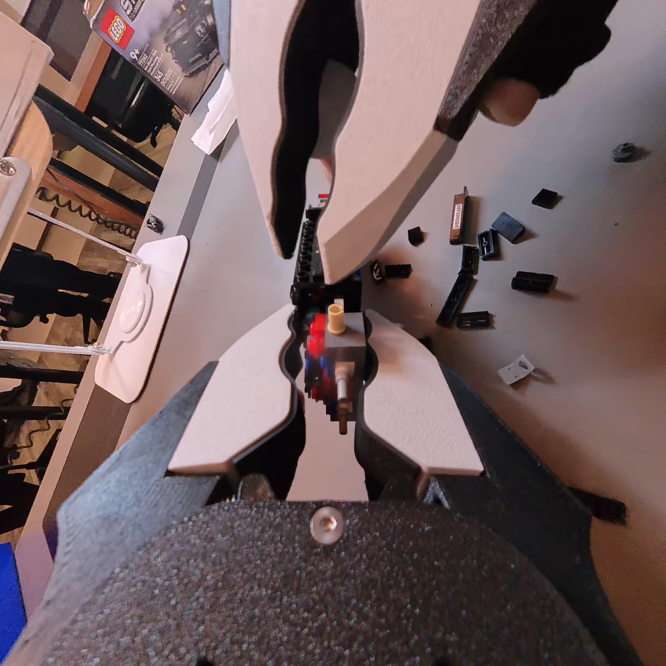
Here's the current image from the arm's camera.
<question>Point (x=597, y=383) and point (x=54, y=358): which of them is farther from the lens?</question>
<answer>point (x=54, y=358)</answer>
<question>Need depth of point (x=545, y=489) from the camera. Measure in centimeters.</question>
<answer>5.9</answer>
<question>Pick the farther one: point (x=628, y=56) or point (x=657, y=468).</question>
<answer>point (x=628, y=56)</answer>
<question>From the camera, how far is point (x=623, y=117) in centimeters?</question>
<answer>13.9</answer>
<question>Could you check if point (x=247, y=352) is closer to the camera than 21 cm? Return a boolean.</question>
<answer>True</answer>
